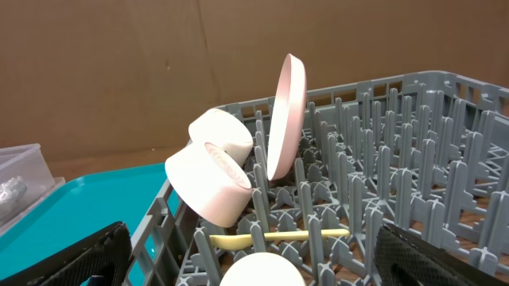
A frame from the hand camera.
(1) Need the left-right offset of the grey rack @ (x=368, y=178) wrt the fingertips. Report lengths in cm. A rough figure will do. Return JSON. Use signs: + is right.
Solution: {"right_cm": 18}
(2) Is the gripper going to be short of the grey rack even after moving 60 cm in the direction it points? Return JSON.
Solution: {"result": false}
